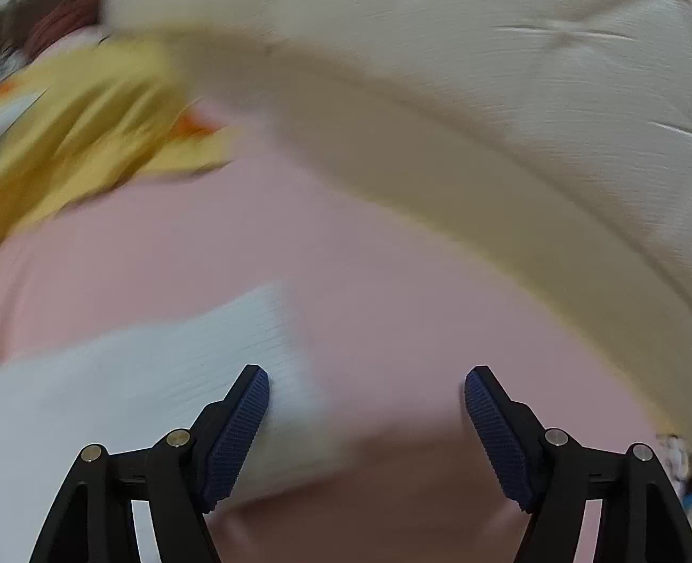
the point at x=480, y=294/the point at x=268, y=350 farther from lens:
point at x=480, y=294
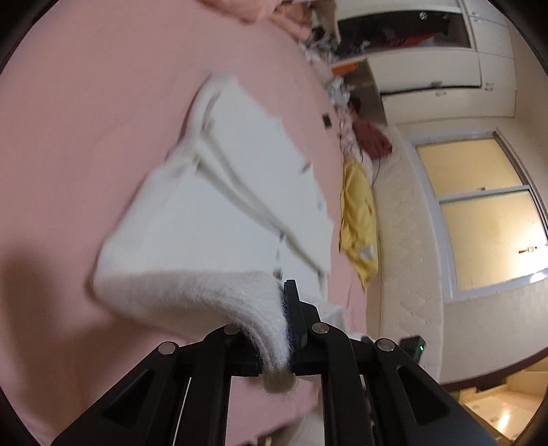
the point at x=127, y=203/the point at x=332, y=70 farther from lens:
point at x=332, y=70
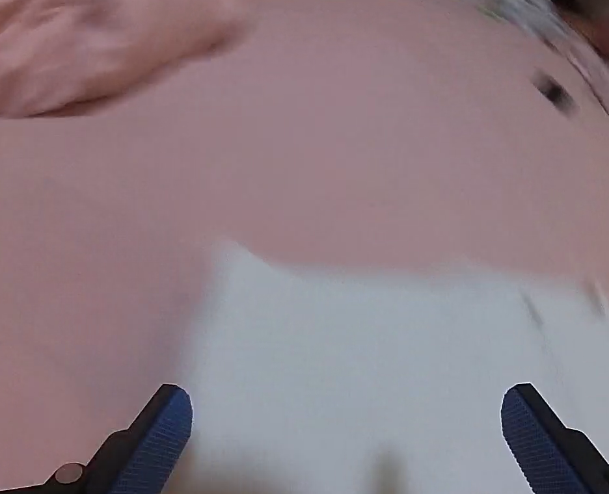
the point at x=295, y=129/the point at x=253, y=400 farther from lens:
point at x=295, y=129
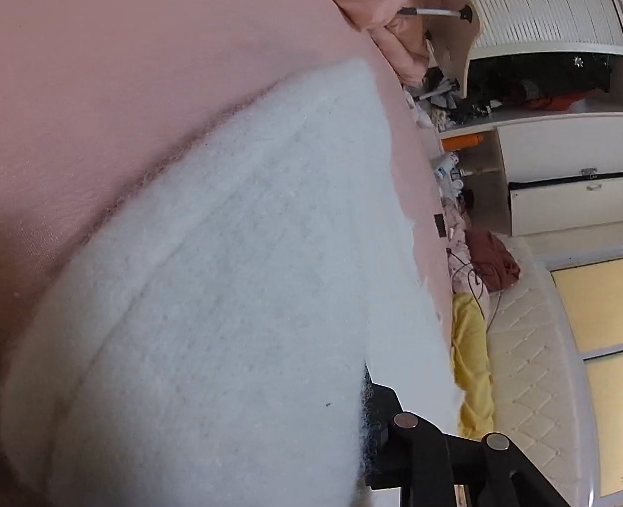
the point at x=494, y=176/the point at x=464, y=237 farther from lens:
point at x=494, y=176
